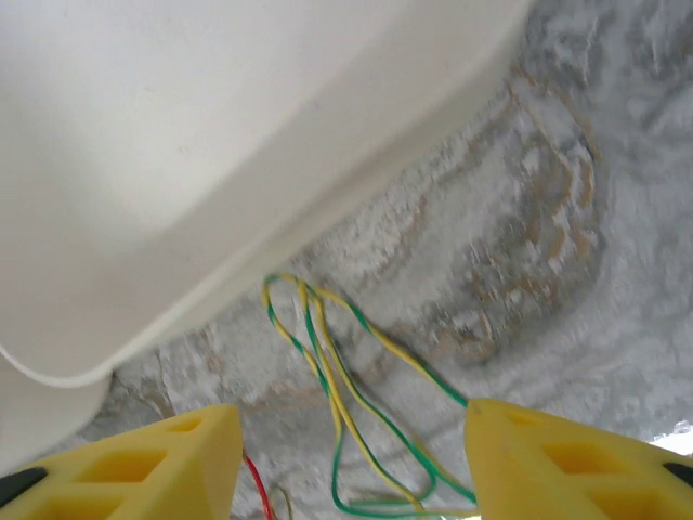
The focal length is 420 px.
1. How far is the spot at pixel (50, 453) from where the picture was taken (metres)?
0.29m.
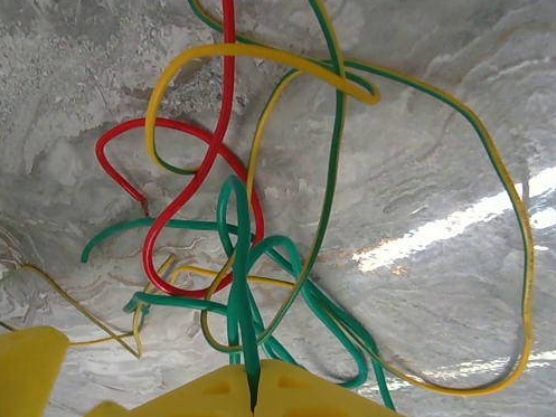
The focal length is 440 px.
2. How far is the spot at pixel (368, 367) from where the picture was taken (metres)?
0.17m.
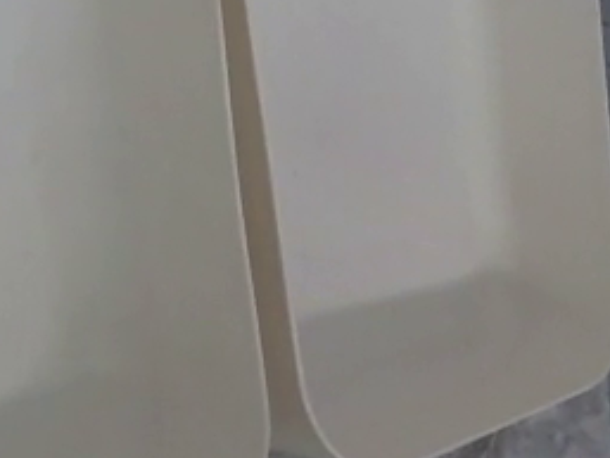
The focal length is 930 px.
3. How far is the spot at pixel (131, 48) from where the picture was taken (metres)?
0.36m.
